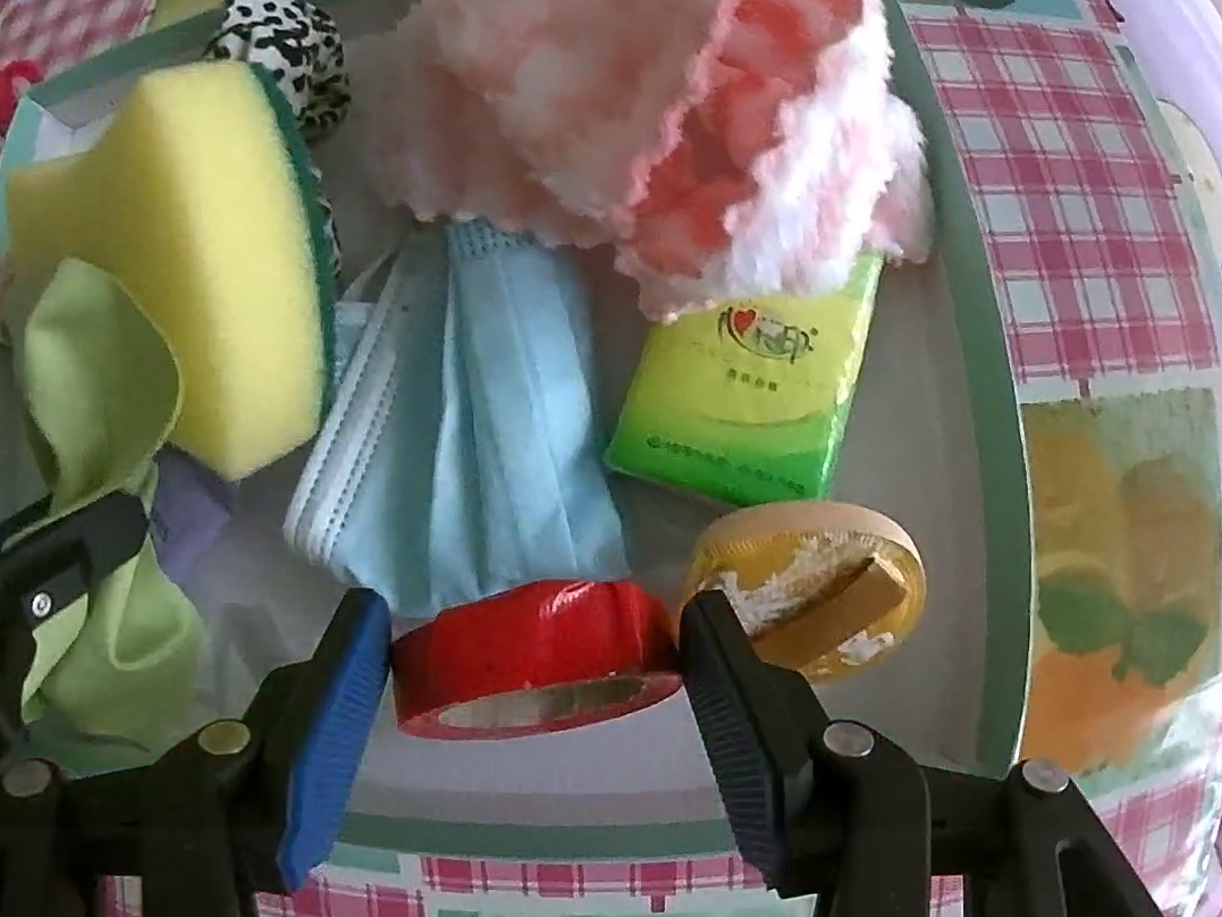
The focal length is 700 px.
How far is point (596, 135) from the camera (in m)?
0.106
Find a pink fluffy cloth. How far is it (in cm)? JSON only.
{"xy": [637, 84], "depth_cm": 10.0}
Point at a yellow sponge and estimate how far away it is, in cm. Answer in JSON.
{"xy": [188, 202], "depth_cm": 10.2}
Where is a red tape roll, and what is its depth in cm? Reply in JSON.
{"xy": [555, 653], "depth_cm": 10.4}
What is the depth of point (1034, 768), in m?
0.062
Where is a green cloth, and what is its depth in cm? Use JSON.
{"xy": [101, 376], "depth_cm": 12.1}
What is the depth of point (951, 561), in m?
0.139
